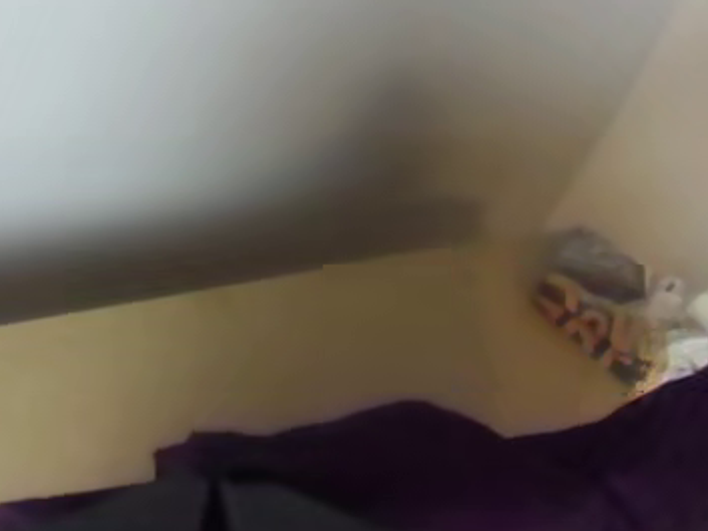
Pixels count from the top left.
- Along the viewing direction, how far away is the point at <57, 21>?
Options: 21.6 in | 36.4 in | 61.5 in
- 21.6 in
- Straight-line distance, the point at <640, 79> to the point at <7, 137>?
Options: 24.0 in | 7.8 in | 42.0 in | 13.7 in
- 42.0 in
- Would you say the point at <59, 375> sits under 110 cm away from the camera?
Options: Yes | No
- Yes
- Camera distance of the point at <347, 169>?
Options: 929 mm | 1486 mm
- 929 mm
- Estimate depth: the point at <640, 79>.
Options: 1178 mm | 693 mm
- 1178 mm
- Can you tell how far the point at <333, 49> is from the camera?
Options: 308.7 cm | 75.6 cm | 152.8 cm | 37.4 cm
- 75.6 cm
